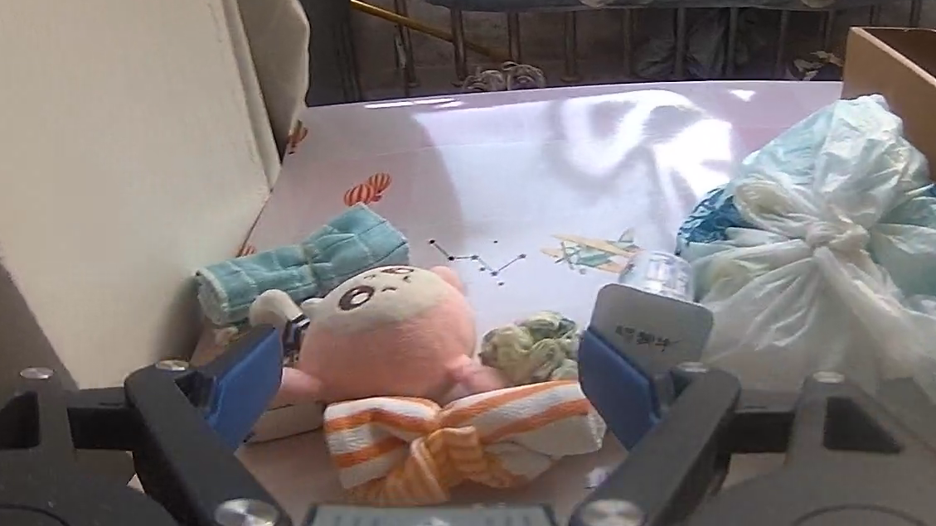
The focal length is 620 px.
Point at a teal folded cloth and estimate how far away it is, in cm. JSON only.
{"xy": [299, 265], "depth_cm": 41.8}
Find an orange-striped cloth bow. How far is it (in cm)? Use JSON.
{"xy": [466, 433], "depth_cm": 25.6}
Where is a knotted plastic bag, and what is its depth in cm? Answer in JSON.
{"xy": [848, 272], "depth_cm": 24.9}
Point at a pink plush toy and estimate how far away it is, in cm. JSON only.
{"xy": [391, 330], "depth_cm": 29.3}
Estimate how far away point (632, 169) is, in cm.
50.1
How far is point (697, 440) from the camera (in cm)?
7.3
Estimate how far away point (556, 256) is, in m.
0.429
